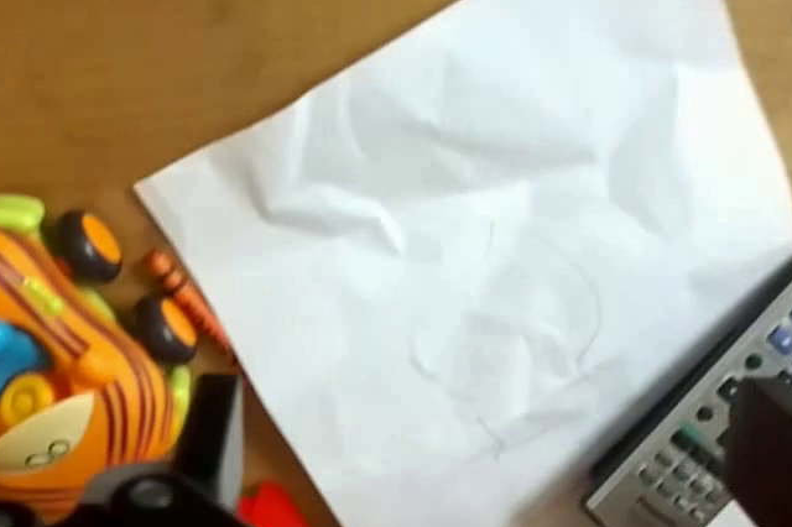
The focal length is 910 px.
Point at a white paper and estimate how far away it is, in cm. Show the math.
Pixel: (499, 231)
Edges: (288, 439), (780, 158)
Size in pixels = sqrt((780 - 288)**2 + (439 - 158)**2) = 567 px
Real size ~ 21.7 cm
Depth = focal length * real size / size in pixels = 910 * 21.7 / 567 = 34.8 cm
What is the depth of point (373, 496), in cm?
38.5
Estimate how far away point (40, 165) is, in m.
0.325
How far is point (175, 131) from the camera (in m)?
0.323
